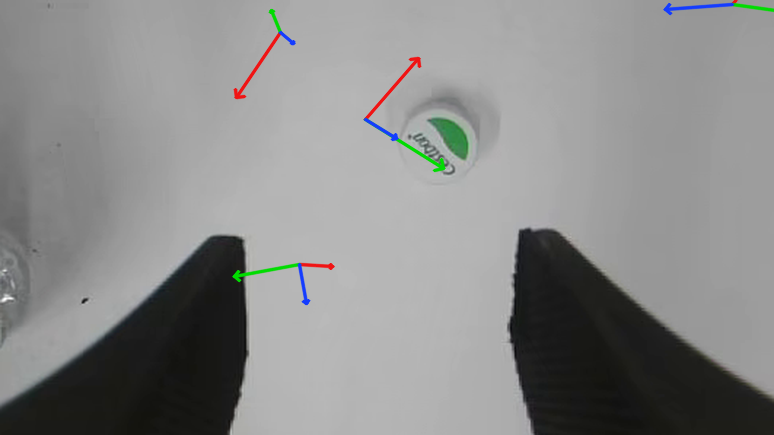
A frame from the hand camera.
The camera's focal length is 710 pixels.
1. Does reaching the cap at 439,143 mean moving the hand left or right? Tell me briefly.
It's right for the cap at 439,143.
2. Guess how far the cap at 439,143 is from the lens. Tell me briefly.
Roughly 282 mm from the viewpoint.
